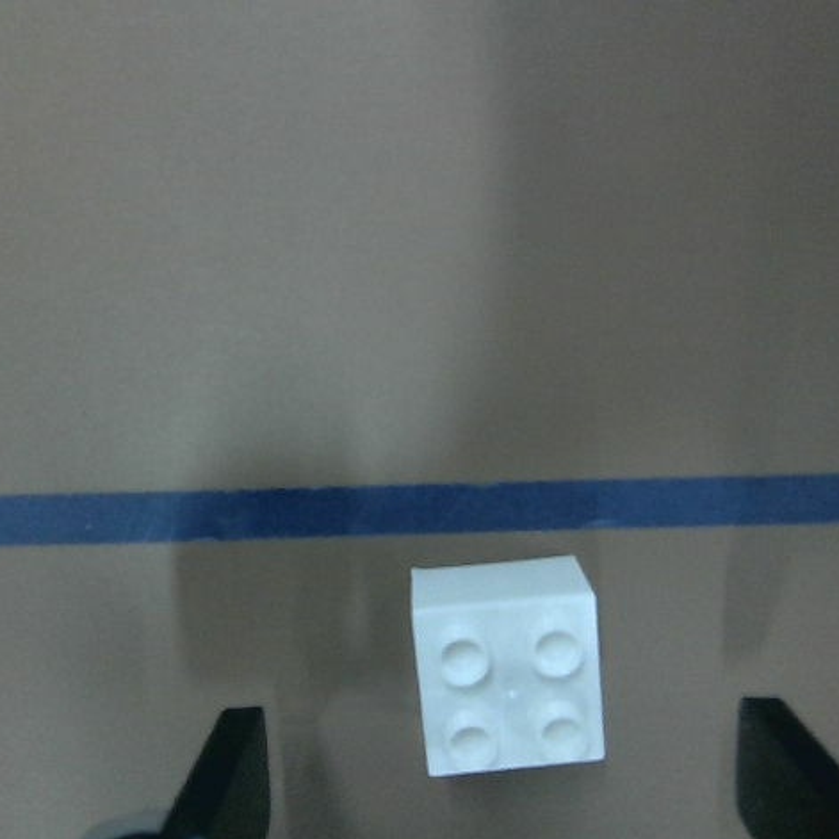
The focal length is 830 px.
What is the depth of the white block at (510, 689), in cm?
14.6
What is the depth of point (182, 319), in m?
0.152
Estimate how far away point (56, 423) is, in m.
0.155
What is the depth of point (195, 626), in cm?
16.2
